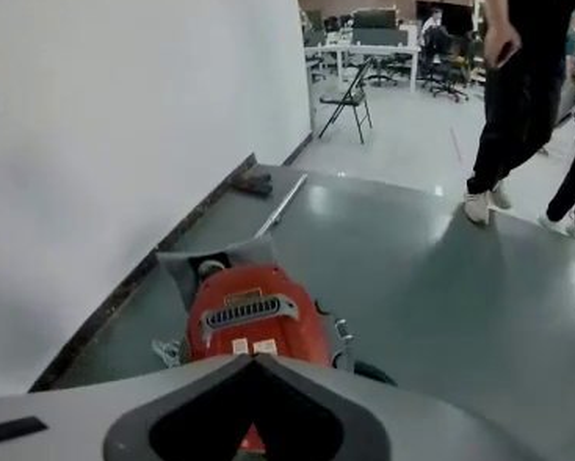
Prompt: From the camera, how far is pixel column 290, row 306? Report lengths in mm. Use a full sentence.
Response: The distance from the camera to pixel column 290, row 306 is 324 millimeters.

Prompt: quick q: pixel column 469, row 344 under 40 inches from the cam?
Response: Yes

